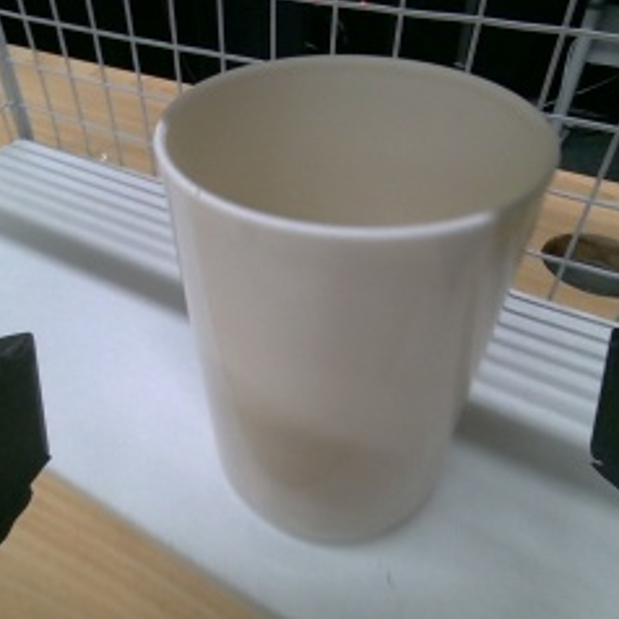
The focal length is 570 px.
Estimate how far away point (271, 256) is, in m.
0.082
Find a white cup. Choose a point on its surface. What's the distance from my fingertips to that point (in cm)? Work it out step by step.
Where the fingertips would meet: pixel (314, 339), depth ~ 11.2 cm
White cup: pixel (357, 292), depth ~ 8.4 cm
Ahead = object depth - fingertip depth = 8.4 - 11.2 = -2.8 cm
Right of the fingertips ~ 0.4 cm
Down from the fingertips ~ -0.9 cm
Straight-line distance = sqrt(ahead**2 + right**2 + down**2) = sqrt((-2.8)**2 + 0.4**2 + (-0.9)**2) = 3.0 cm
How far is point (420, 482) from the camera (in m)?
0.137
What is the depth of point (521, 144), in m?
0.103
